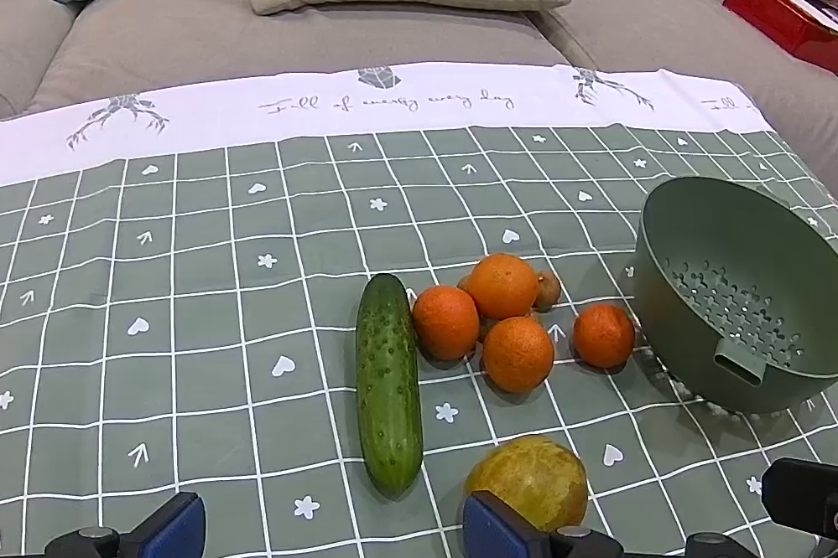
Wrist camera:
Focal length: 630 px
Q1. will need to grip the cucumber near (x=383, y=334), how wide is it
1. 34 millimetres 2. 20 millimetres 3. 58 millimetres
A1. 1. 34 millimetres

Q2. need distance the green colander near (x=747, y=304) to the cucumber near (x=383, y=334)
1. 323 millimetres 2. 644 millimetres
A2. 1. 323 millimetres

